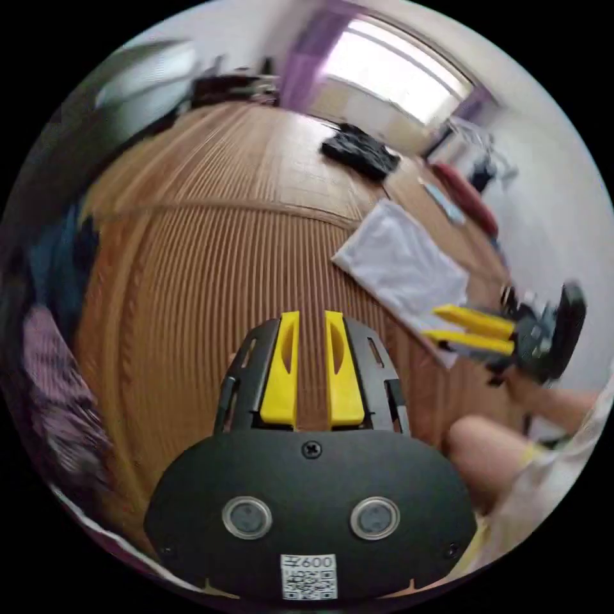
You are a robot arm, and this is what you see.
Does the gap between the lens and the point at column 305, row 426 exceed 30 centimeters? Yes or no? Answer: No.
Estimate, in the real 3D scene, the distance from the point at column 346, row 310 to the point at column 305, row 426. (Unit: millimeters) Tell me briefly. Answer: The point at column 346, row 310 and the point at column 305, row 426 are 178 millimeters apart.
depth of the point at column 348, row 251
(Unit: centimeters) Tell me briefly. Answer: The depth of the point at column 348, row 251 is 30.1 centimeters.
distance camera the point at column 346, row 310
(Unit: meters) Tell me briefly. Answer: From the viewpoint of this photo, the point at column 346, row 310 is 0.274 meters away.
